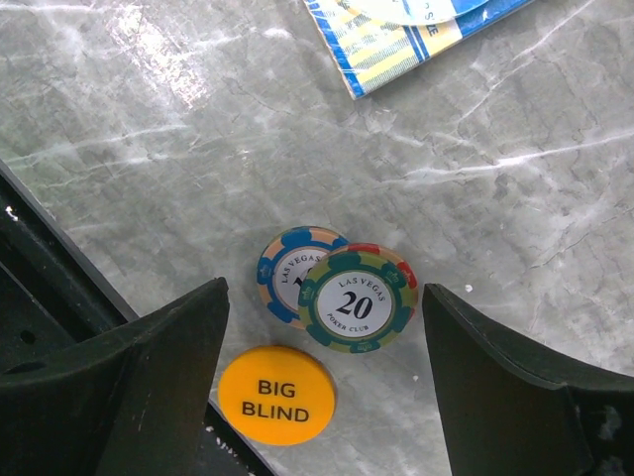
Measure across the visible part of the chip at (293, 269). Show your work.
Actual span: about 3.6 cm
Edges: (271, 310), (316, 227)
Span in pixels = sqrt((316 - 271)^2 + (310 - 227)^2) = 94 px
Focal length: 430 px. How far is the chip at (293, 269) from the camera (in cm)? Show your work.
Depth = focal length * actual span / span in pixels = 430 * 3.6 / 94 = 16.5 cm
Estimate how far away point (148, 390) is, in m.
0.089
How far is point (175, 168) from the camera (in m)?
0.150
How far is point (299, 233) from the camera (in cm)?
15.1
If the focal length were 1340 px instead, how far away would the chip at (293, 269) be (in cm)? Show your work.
Depth = focal length * actual span / span in pixels = 1340 * 3.6 / 94 = 51.3 cm
